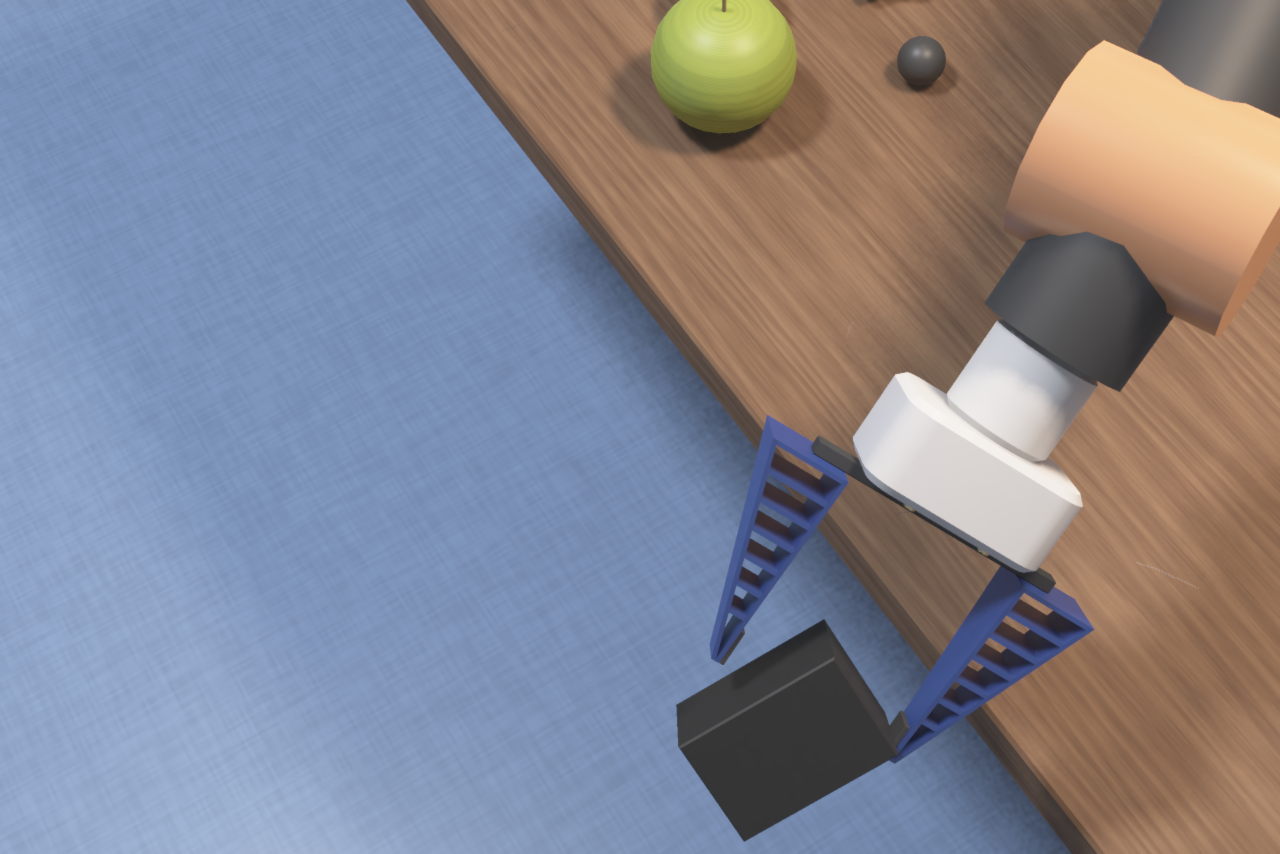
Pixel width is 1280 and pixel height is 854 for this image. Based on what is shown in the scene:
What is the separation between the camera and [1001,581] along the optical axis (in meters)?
0.695

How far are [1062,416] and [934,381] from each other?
0.239 meters

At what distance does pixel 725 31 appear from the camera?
92.5 cm

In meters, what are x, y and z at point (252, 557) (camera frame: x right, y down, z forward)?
(-0.353, 0.119, 1.587)

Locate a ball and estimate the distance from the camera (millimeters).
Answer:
(921, 60), 975 millimeters

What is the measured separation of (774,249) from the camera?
938 millimetres

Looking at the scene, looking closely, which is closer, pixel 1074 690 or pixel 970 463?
pixel 970 463

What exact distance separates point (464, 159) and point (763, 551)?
1.209m

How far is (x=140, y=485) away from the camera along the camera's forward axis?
1631 millimetres

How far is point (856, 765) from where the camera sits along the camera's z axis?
2.263 feet

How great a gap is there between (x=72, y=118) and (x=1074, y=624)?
1.482m

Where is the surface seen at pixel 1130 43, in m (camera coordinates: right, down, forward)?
(0.284, -0.222, 1.009)

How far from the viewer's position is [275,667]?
1529 millimetres

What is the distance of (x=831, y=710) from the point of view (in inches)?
26.90

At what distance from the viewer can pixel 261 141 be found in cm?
185.2

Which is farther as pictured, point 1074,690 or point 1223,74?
point 1074,690

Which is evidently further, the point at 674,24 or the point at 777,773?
the point at 674,24

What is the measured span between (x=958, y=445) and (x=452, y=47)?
1.695ft
